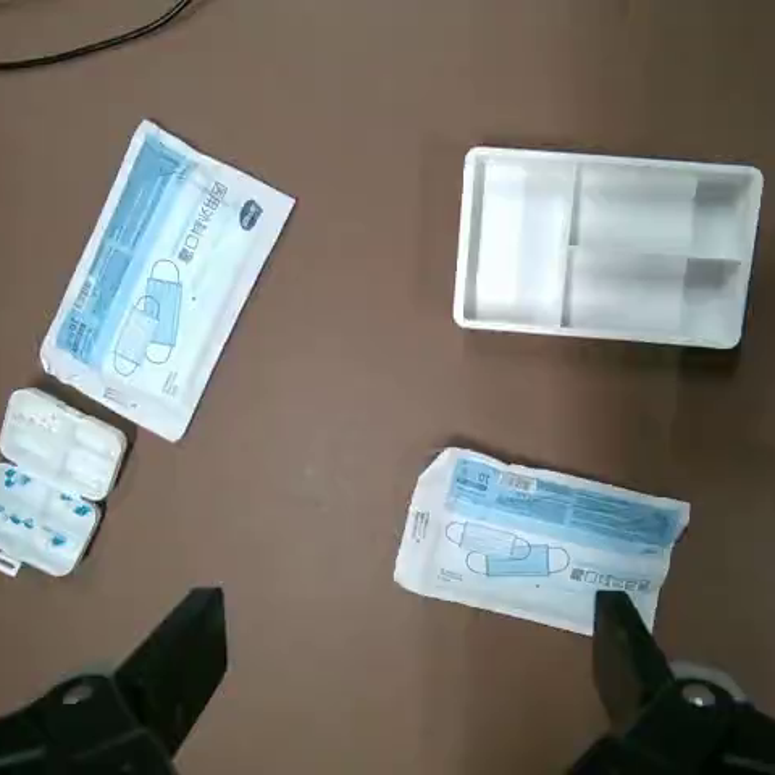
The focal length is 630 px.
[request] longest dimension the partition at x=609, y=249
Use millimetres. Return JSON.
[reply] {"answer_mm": 239}
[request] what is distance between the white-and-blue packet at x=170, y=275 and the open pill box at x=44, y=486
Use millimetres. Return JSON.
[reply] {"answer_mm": 238}
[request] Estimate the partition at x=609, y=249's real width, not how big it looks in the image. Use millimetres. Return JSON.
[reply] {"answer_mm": 148}
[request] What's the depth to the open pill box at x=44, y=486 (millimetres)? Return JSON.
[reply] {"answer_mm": 587}
